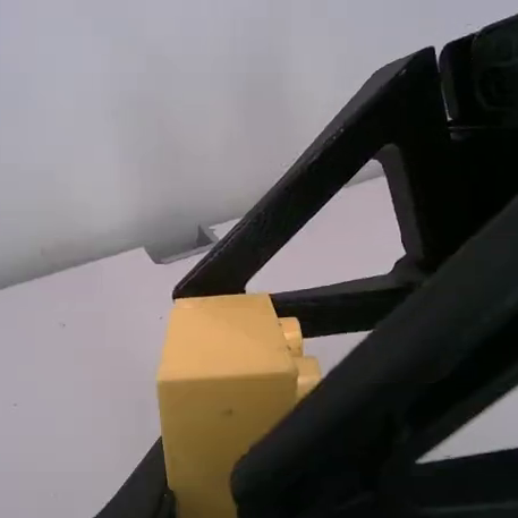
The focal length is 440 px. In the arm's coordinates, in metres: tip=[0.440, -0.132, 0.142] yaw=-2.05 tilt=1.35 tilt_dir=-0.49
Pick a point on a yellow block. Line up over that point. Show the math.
Yellow block: pixel (227, 421)
Spot straight below the gripper: (248, 436)
Gap right in the picture ~ -0.005 m
Gap up in the picture ~ -0.015 m, after correcting for the viewing angle (in raw pixels, the point is above the landing spot)
Picture right, in the arm's axes = (cos(yaw), sin(yaw)) = (cos(-2.05), sin(-2.05)) = (-0.461, -0.887)
Picture up, in the arm's axes = (-sin(yaw), cos(yaw)) = (0.887, -0.461)
Move = gap right * picture right + gap up * picture up = -0.005 * (-0.461, -0.887) + (-0.015) * (0.887, -0.461) = (-0.011, 0.011) m
New position = tip + move = (0.440, -0.132) + (-0.011, 0.011) = (0.429, -0.121) m
Distance to move = sqrt((-0.011)**2 + 0.011**2) = 0.016 m
Lined up before moving (within 0.02 m)? 0.016 < 0.02, so yes
